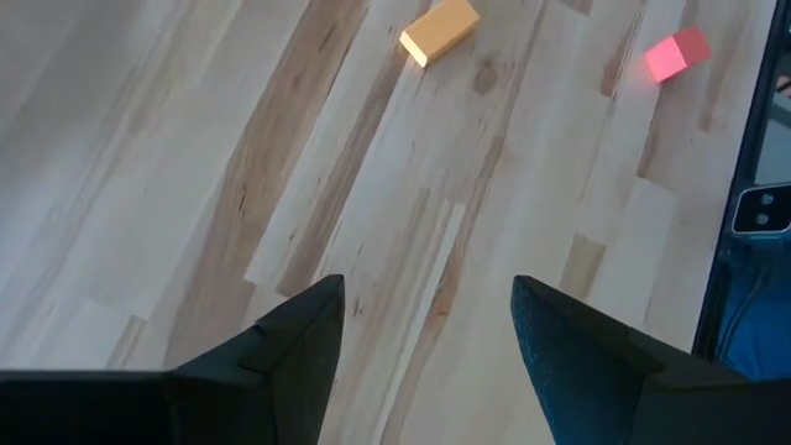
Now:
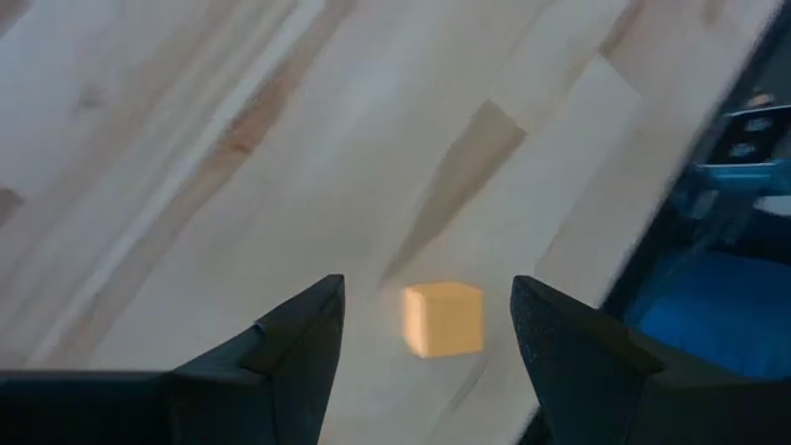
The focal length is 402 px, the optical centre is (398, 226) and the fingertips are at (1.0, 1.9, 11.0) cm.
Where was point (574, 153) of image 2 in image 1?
[641, 249]
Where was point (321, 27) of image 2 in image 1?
[466, 223]
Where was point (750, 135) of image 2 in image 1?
[766, 207]
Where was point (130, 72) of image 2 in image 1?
[373, 284]
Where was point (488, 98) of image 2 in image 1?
[575, 232]
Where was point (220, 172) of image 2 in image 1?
[434, 331]
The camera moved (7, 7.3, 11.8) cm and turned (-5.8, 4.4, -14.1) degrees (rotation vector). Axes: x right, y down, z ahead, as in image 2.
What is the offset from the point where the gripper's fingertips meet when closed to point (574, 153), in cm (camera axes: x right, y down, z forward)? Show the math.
In image 1: (641, 249)
Lens distortion: small
With the camera's turn undone = (641, 249) rotated by (5.8, -4.4, 14.1) degrees = (592, 261)
Parallax in y = 261 − 153 = 108 px
Pixels from centre = 261 − 226 = 35 px
Depth = (focal length × move down − pixels from centre × move ahead) ÷ parallax = (402 × 7.3 − 35 × 11.8) ÷ 108 = (2934.6 − 413) ÷ 108 = 2521.6 ÷ 108 = 23.3 cm
Right of the camera = (x − centre x) × depth ÷ focal length = (574 − 398) × 23.3 ÷ 402 = 10.2 cm
Down from the camera = (y − centre y) × depth ÷ focal length = (153 − 226) × 23.3 ÷ 402 = -4.2 cm
From the fingertips = (right, down, depth) − fingertips = (10.2, -4.2, 23.3) − (1.0, 1.9, 11.0) = (9.2, -6.1, 12.3) cm
Between the fingers? no
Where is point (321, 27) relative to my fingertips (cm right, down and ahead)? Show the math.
In image 1: (466, 223)
Lens distortion: small
With the camera's turn undone = (466, 223) rotated by (5.8, -4.4, 14.1) degrees = (439, 196)
Parallax in y = 196 − 27 = 169 px
Pixels from centre = 196 − 226 = -30 px
Depth = (focal length × move down − pixels from centre × move ahead) ÷ parallax = (402 × 7.3 − (-30) × 11.8) ÷ 169 = (2934.6 − (-354)) ÷ 169 = 3288.6 ÷ 169 = 19.5 cm
Right of the camera = (x − centre x) × depth ÷ focal length = (321 − 398) × 19.5 ÷ 402 = -3.7 cm
Down from the camera = (y − centre y) × depth ÷ focal length = (27 − 226) × 19.5 ÷ 402 = -9.7 cm
From the fingertips = (right, down, depth) − fingertips = (-3.7, -9.7, 19.5) − (1.0, 1.9, 11.0) = (-4.7, -11.6, 8.5) cm
Between the fingers? no
